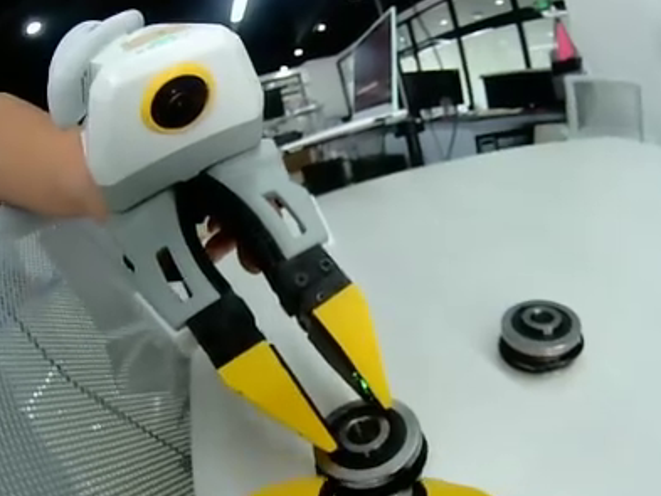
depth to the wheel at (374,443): 11.0 cm
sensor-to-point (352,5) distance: 352.7 cm
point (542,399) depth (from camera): 12.4 cm
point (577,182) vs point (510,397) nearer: point (510,397)
